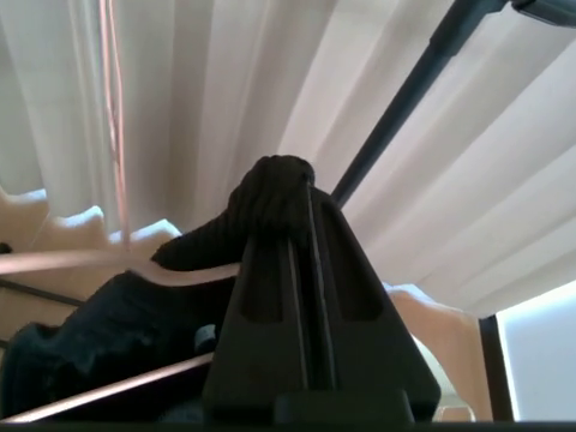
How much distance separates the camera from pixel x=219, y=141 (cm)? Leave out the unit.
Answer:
101.8
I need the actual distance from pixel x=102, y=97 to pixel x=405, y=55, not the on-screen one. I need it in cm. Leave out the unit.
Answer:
66.6
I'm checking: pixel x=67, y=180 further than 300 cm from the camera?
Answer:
Nope
